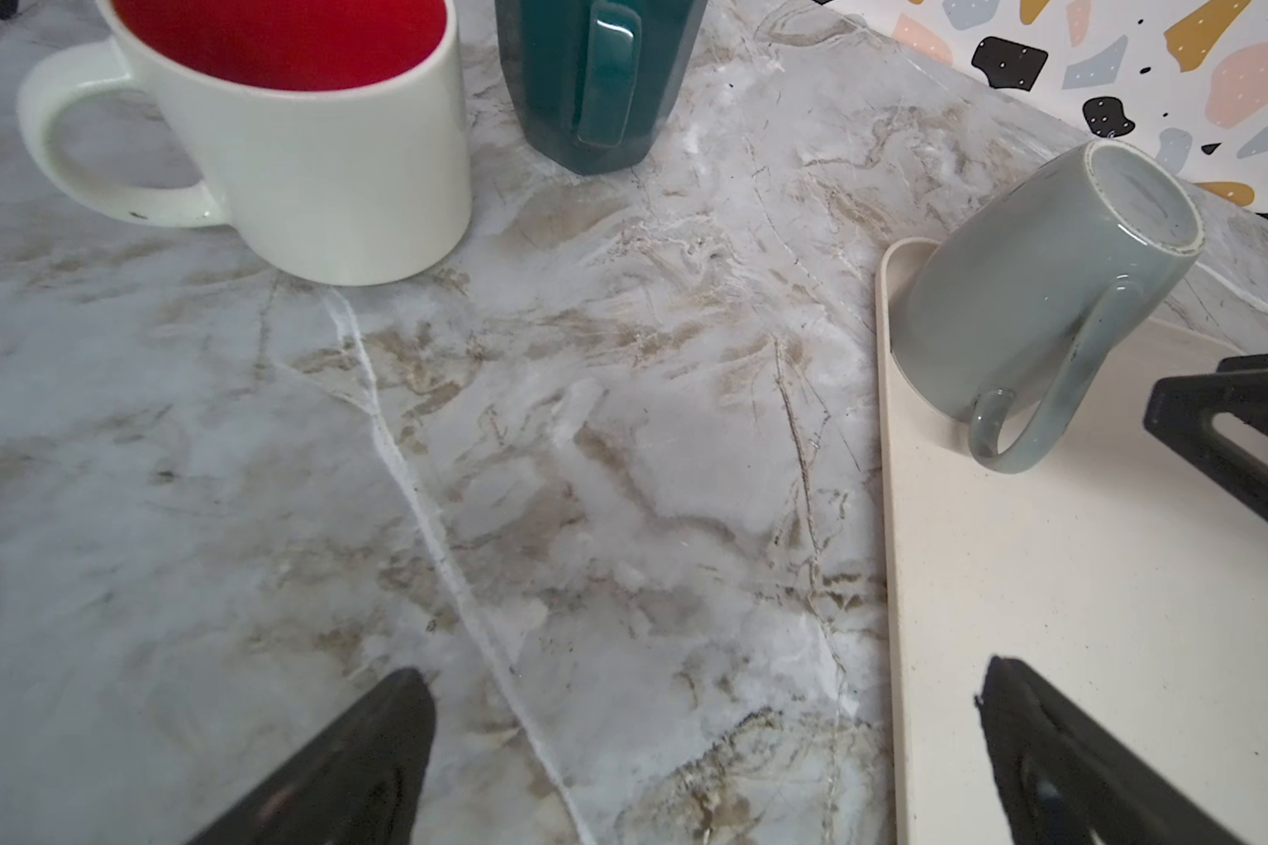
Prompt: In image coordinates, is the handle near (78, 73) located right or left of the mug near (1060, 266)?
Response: left

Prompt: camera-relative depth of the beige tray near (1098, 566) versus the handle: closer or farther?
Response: farther

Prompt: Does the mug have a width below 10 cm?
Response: yep

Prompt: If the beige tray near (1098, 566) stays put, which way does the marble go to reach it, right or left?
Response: right

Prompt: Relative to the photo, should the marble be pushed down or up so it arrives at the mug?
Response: up

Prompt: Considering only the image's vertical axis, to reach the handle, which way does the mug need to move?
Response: up

